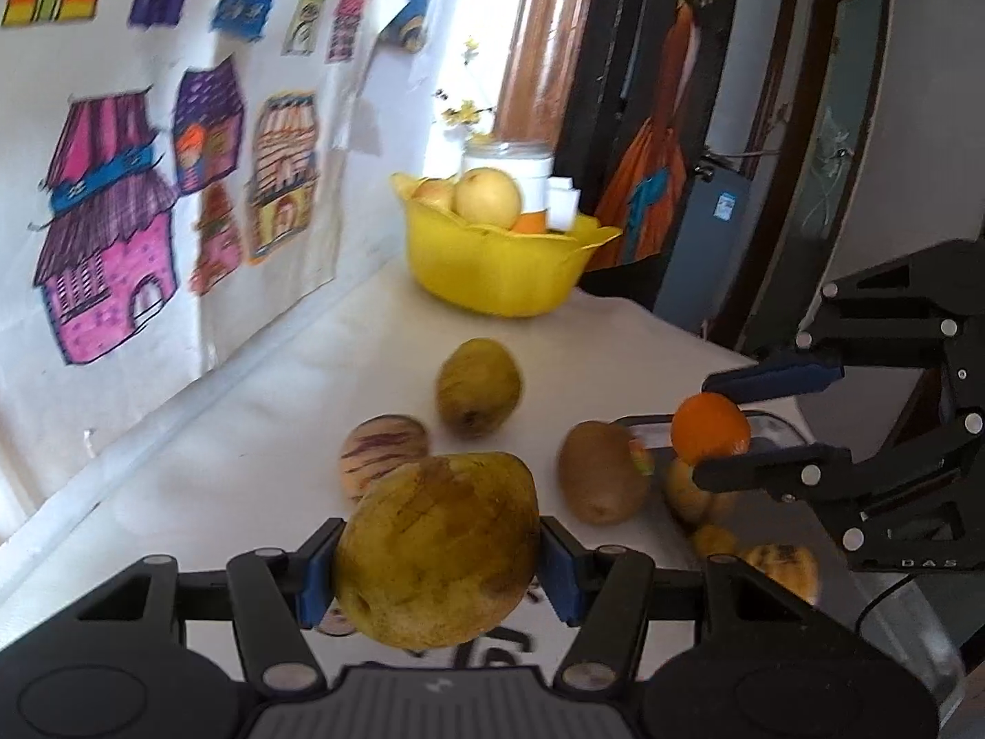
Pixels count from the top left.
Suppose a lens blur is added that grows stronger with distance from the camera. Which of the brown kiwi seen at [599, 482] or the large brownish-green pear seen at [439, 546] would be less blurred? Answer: the large brownish-green pear
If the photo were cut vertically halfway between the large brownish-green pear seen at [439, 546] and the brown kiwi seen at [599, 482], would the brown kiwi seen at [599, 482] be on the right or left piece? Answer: right
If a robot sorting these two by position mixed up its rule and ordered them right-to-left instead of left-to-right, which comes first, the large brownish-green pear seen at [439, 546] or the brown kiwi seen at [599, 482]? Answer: the brown kiwi
